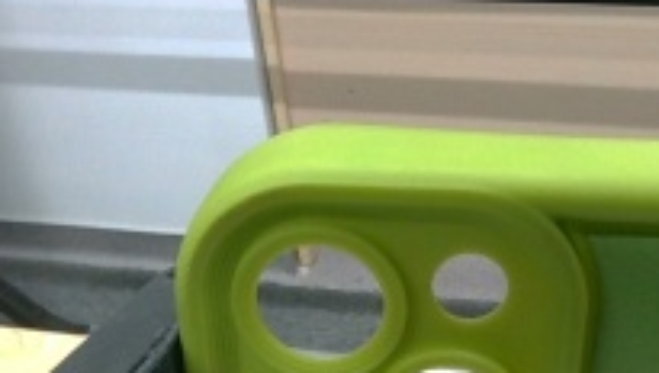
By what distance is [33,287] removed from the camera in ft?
5.562

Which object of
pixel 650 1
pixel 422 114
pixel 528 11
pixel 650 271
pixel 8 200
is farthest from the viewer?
pixel 8 200

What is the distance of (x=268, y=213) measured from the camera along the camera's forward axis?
0.235 feet

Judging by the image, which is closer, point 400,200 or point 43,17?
point 400,200

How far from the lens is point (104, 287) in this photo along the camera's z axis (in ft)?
5.459

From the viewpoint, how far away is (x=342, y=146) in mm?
73

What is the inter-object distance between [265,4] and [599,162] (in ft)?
4.455

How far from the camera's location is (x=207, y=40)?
1.426m

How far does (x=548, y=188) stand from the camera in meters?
0.065

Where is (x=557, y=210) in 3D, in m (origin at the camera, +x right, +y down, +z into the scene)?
(0.022, 0.002, 0.065)

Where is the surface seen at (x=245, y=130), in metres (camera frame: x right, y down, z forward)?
(-0.161, -0.112, 1.495)

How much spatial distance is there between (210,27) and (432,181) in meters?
1.396

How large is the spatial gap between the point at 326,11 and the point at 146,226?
68.6cm

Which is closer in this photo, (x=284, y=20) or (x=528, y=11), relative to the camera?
(x=528, y=11)

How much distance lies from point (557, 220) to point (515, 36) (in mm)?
1242

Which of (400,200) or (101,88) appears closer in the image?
(400,200)

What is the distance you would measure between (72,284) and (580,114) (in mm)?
1184

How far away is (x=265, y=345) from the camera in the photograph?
3.05 inches

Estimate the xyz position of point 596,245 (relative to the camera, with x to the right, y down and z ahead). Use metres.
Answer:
(0.027, 0.006, 0.067)

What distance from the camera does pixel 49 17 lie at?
1517 millimetres

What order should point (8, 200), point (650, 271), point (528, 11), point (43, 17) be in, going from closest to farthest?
point (650, 271) < point (528, 11) < point (43, 17) < point (8, 200)

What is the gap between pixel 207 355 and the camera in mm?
77
